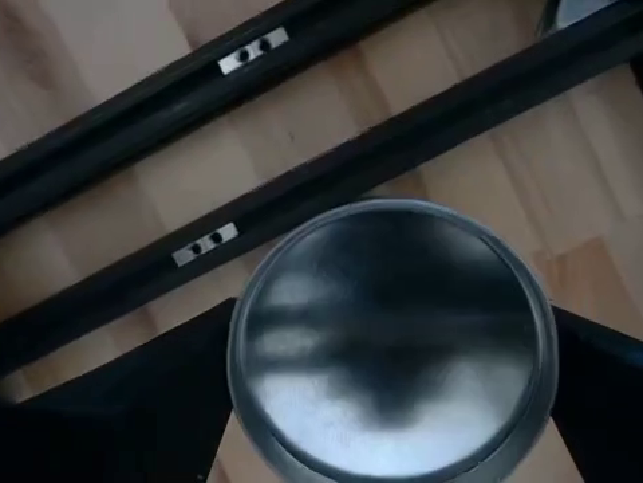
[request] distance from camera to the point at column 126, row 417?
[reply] 6.0 centimetres
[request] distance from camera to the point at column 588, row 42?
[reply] 15.0 centimetres
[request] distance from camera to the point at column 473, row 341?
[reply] 8.5 centimetres
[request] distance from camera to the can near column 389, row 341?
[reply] 8.7 centimetres
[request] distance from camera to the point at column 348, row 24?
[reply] 15.9 centimetres
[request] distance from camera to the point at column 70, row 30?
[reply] 18.5 centimetres
